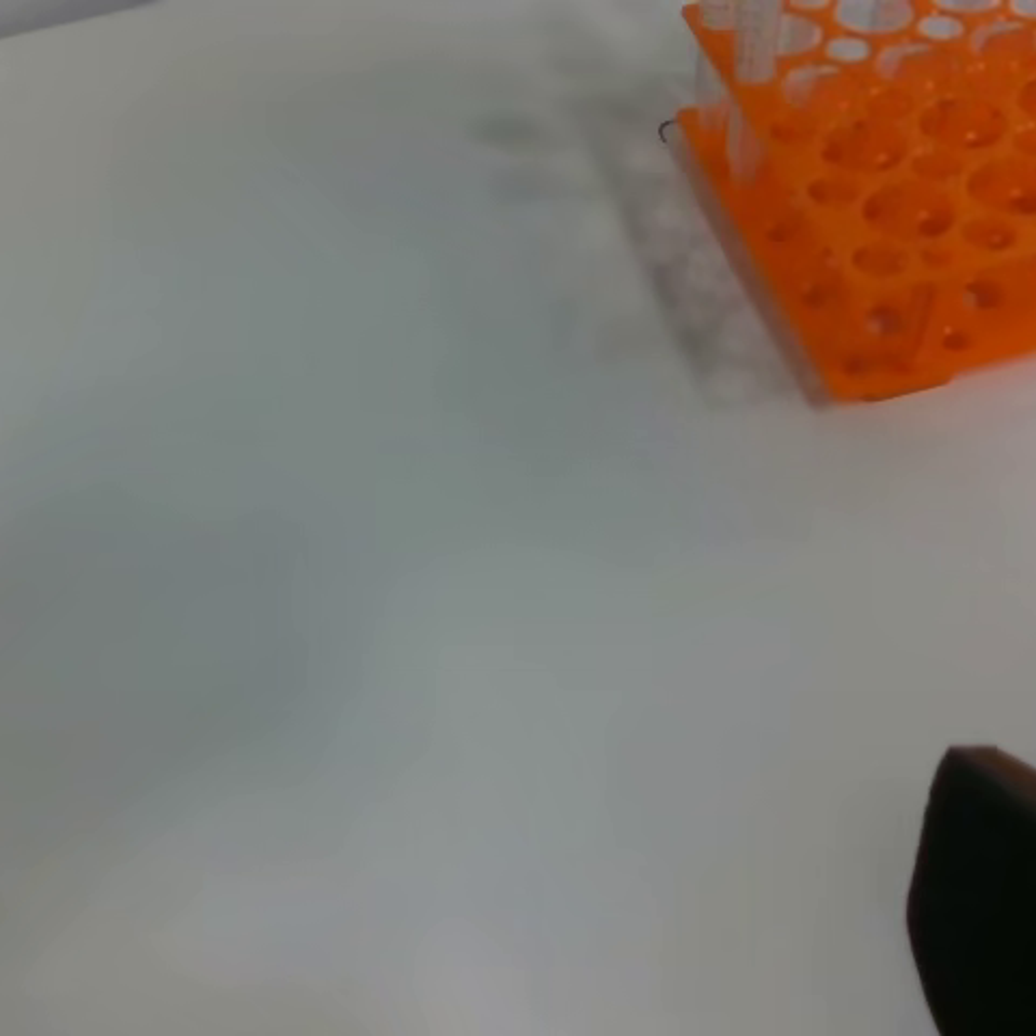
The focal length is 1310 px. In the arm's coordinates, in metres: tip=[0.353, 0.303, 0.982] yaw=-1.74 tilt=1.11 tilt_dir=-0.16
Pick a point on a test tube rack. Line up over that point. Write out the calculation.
Test tube rack: pixel (873, 152)
Spot straight below the gripper: below the picture
Gap right in the picture ~ 0.157 m
Gap up in the picture ~ 0.317 m
Picture right, in the arm's axes = (cos(yaw), sin(yaw)) = (cos(-1.74), sin(-1.74)) = (-0.168, -0.986)
Picture up, in the arm's axes = (-sin(yaw), cos(yaw)) = (0.986, -0.168)
Move = gap right * picture right + gap up * picture up = 0.157 * (-0.168, -0.986) + 0.317 * (0.986, -0.168) = (0.286, -0.208) m
New position = tip + move = (0.353, 0.303) + (0.286, -0.208) = (0.639, 0.095) m
Distance to move = sqrt(0.286**2 + (-0.208)**2) = 0.354 m
Already lined up (within 0.02 m)? 0.354 >= 0.02, so no
